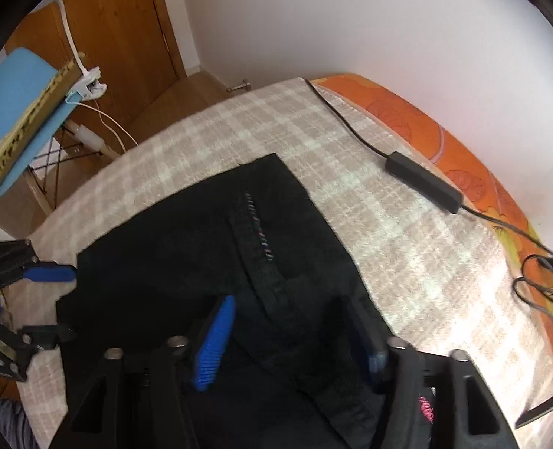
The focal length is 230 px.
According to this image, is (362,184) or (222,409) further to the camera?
(362,184)

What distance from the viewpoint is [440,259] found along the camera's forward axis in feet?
0.400

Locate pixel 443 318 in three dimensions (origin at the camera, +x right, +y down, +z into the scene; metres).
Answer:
(0.102, 0.057, 0.103)

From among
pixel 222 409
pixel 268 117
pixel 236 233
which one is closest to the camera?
pixel 222 409

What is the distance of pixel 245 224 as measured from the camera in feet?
0.465

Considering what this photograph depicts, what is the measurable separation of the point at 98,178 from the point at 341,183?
0.833ft

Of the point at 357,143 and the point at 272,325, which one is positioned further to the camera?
the point at 357,143

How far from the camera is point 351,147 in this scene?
0.585 ft

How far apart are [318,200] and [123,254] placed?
0.146 metres

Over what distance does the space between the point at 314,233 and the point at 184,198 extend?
0.099m

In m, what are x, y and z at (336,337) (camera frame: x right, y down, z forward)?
(0.031, 0.058, 0.105)

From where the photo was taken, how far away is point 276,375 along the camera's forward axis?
0.319ft

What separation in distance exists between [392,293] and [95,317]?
0.200m

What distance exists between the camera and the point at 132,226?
0.153m

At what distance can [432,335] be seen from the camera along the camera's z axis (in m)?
0.099

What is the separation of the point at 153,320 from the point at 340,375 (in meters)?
0.111

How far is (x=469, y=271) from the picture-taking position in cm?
11.5

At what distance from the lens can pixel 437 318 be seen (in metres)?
0.104

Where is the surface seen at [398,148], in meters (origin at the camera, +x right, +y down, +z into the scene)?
(0.110, -0.069, 0.177)

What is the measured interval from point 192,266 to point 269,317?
5.5 cm

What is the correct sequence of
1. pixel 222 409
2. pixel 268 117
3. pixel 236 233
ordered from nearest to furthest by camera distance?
pixel 222 409, pixel 236 233, pixel 268 117

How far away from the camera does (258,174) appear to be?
0.541 feet

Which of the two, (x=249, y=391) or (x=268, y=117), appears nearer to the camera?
(x=249, y=391)
